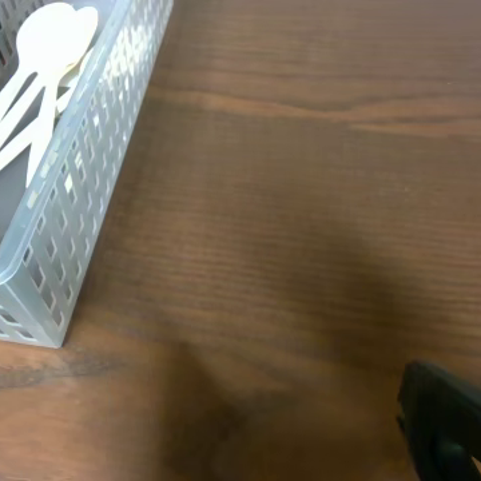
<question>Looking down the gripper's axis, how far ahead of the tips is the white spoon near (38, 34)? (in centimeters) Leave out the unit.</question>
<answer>27.2</answer>
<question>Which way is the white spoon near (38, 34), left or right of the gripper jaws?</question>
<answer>left</answer>
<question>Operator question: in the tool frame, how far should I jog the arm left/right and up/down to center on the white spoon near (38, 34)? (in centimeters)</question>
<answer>11.0 left; 7.6 up</answer>
